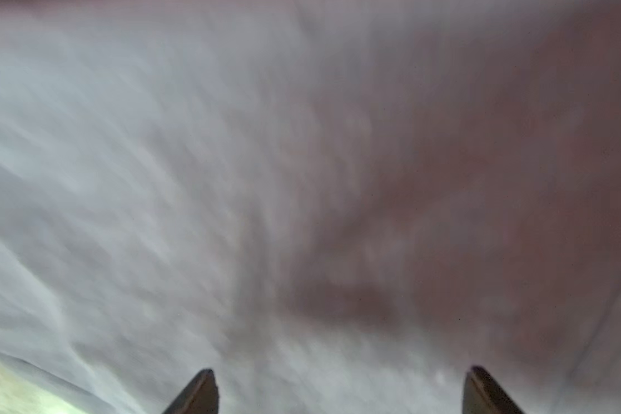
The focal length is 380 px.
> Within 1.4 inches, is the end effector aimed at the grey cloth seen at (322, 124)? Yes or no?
No.
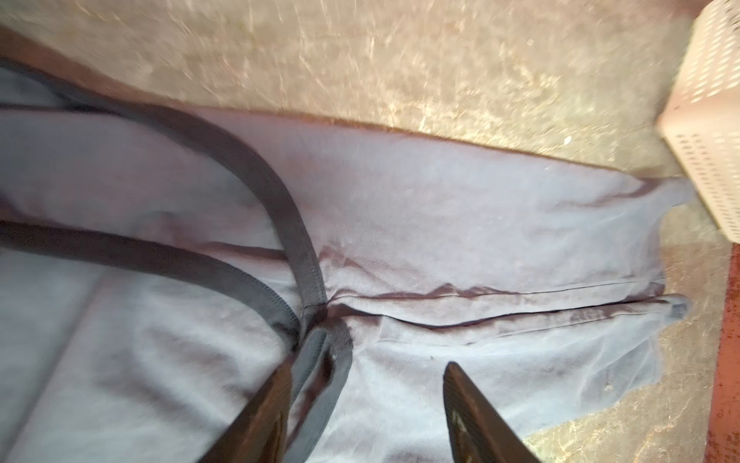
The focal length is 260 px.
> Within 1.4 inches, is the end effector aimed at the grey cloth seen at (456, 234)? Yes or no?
No.
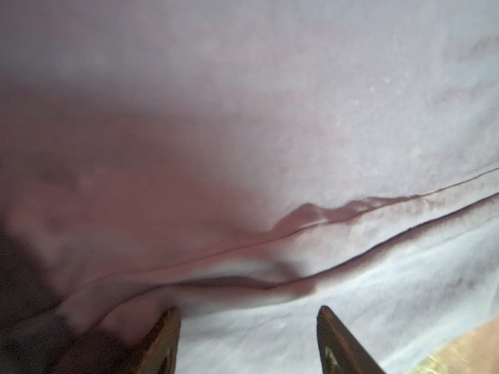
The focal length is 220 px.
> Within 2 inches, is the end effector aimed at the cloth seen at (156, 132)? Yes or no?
No.
